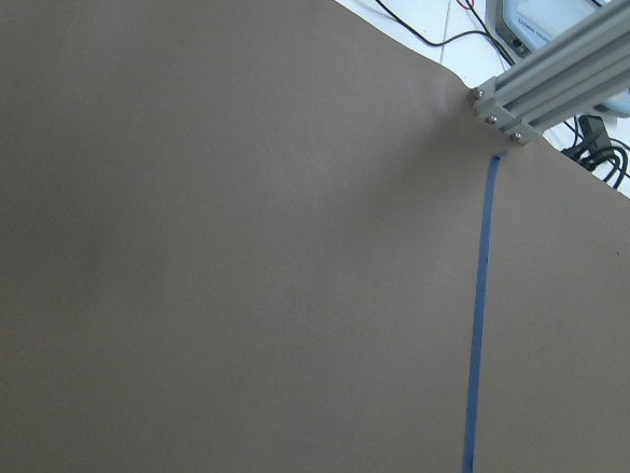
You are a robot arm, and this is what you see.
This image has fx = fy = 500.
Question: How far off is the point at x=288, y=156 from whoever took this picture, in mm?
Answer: 340 mm

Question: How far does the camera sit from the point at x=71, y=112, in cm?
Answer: 27 cm

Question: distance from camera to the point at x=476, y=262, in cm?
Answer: 40 cm

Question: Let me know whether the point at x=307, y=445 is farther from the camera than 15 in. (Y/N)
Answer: N

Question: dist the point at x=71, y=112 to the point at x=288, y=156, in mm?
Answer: 135 mm

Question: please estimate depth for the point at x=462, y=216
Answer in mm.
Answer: 412 mm

